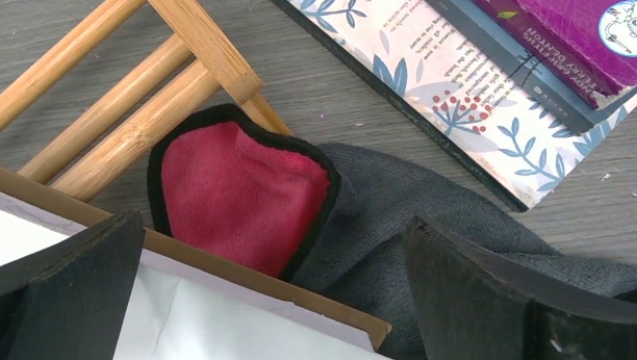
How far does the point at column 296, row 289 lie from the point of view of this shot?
197 millimetres
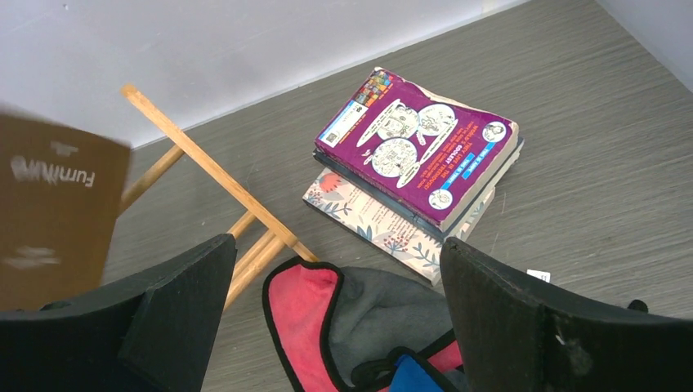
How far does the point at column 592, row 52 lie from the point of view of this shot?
462 millimetres
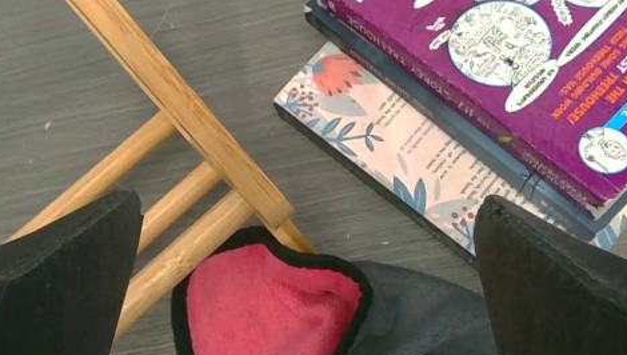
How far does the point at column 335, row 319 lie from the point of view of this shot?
301 millimetres
